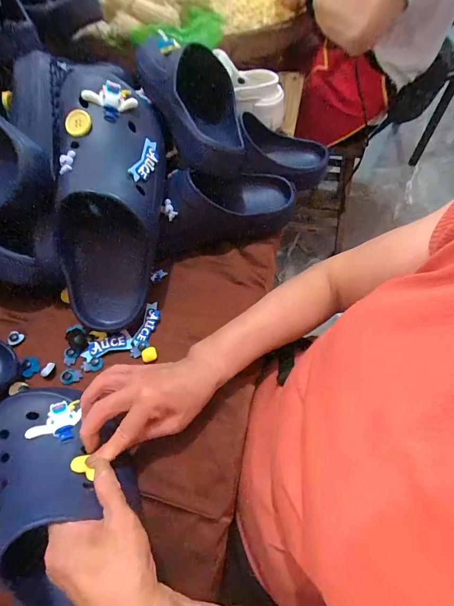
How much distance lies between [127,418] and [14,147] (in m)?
0.32

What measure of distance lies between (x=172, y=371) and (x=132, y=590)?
0.17m

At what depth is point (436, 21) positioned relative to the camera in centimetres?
71.2

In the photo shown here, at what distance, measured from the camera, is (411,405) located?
0.20 metres

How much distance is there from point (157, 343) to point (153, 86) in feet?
1.25

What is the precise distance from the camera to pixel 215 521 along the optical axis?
0.32 meters

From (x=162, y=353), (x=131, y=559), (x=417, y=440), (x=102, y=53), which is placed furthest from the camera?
(x=102, y=53)

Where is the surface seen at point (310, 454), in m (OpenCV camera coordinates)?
(0.066, 0.120, 0.250)

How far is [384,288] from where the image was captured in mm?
268

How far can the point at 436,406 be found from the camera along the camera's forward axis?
0.19 metres

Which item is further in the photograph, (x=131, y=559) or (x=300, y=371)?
(x=300, y=371)

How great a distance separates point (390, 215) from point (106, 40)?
4.352 feet

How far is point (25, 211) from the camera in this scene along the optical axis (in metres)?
0.37

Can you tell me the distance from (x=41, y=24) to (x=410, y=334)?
903mm

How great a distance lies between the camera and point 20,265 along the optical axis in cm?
40.6

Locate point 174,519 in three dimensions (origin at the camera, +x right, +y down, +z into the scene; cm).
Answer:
(-5.3, 21.9, 31.8)

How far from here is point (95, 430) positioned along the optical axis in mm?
301

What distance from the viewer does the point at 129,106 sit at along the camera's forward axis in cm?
36.4

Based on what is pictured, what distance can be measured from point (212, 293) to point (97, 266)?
6.19 inches

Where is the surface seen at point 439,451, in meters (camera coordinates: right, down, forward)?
(0.119, 0.083, 0.176)

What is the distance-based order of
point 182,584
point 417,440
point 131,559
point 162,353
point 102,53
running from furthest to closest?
point 102,53, point 162,353, point 182,584, point 131,559, point 417,440

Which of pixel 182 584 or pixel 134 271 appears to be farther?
pixel 134 271

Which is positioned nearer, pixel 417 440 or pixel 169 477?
pixel 417 440
